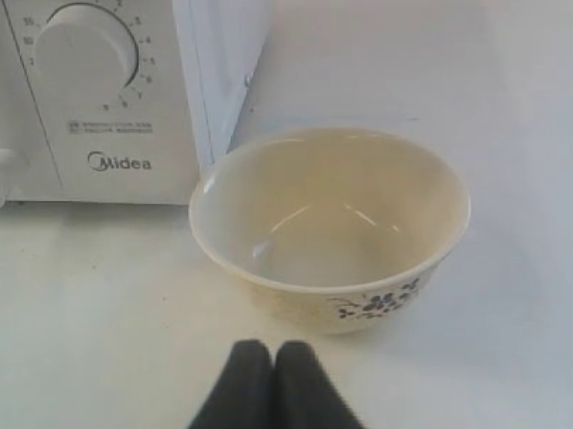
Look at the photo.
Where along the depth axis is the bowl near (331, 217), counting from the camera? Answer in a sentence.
The estimated depth of the bowl near (331, 217) from the camera is 14.7 in.

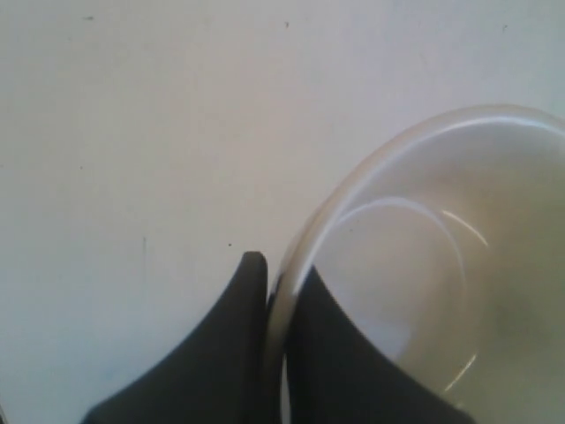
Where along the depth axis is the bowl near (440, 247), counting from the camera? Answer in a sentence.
The estimated depth of the bowl near (440, 247) from the camera is 6.3 in.

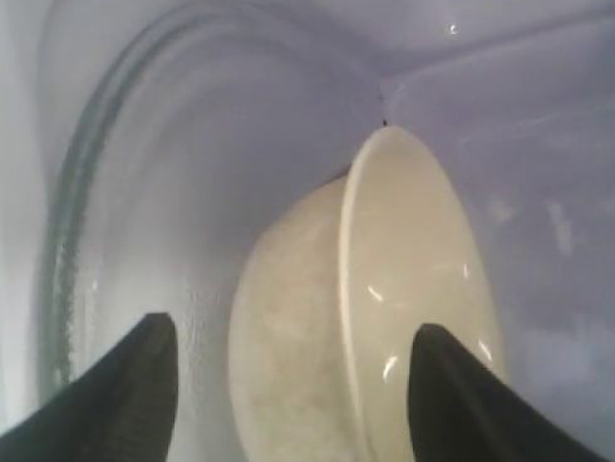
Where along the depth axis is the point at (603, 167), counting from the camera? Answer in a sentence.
The estimated depth of the point at (603, 167) from the camera is 12.9 in.

